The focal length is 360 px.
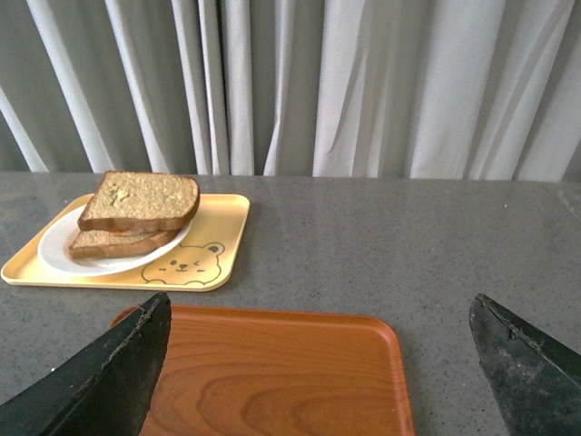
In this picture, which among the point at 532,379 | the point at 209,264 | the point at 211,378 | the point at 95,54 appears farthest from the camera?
the point at 95,54

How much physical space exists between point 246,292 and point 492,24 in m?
0.498

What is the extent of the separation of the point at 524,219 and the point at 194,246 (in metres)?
0.508

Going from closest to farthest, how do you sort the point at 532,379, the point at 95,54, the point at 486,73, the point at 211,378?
the point at 532,379, the point at 211,378, the point at 486,73, the point at 95,54

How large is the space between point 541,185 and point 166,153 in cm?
70.8

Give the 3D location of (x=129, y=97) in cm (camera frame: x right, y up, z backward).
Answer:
(-29.9, 23.1, -66.6)

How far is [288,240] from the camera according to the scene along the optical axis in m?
0.526

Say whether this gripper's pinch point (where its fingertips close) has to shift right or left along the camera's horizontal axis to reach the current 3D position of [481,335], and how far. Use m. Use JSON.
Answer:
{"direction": "right", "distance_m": 0.042}

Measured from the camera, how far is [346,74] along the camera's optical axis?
554mm

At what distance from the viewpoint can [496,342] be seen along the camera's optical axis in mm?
87

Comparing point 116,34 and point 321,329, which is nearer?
point 321,329

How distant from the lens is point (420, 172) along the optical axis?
66.2 cm

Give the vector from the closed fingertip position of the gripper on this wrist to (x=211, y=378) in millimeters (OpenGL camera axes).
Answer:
(-84, -126, -241)

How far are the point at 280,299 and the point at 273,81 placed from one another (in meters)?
0.374

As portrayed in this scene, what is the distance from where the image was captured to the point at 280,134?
0.643m

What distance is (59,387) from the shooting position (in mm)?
64

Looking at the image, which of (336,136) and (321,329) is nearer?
(321,329)

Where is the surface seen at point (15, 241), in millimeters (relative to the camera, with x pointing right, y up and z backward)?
(-414, -29, -540)

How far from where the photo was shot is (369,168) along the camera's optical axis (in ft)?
2.224

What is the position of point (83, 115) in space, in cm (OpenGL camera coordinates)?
(-38.3, 19.6, -66.2)

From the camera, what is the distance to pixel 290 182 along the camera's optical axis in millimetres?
684

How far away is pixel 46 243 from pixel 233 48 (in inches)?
15.47

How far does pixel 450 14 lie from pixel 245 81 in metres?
0.320

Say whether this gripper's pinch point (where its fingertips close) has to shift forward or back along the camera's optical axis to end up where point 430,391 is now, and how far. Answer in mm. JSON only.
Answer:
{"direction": "forward", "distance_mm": 227}

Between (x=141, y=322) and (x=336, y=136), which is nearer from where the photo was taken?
(x=141, y=322)

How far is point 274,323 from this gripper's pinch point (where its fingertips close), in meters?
0.310

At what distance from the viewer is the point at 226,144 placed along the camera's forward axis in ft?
2.204
